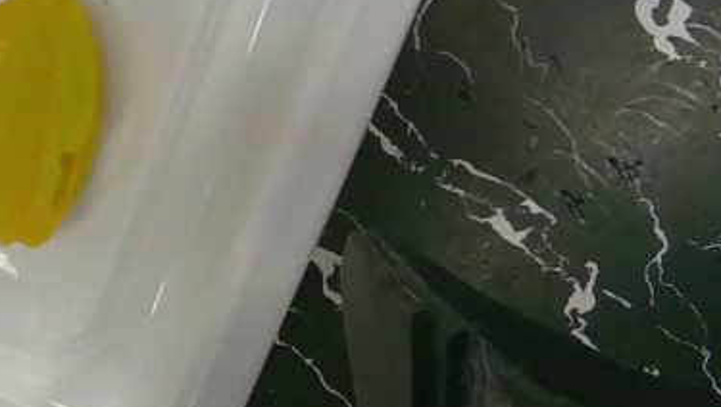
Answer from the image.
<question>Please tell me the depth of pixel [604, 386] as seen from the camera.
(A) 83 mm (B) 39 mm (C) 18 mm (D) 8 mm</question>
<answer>A</answer>
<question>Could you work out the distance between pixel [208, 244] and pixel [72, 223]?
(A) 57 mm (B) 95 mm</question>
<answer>A</answer>
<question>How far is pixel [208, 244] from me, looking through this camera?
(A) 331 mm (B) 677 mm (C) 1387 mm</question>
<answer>A</answer>
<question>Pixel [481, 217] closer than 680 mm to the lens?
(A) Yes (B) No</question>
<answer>A</answer>
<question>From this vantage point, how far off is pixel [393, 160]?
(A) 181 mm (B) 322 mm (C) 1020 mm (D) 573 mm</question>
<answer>B</answer>
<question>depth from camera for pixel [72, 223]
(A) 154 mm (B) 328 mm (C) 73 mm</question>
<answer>B</answer>
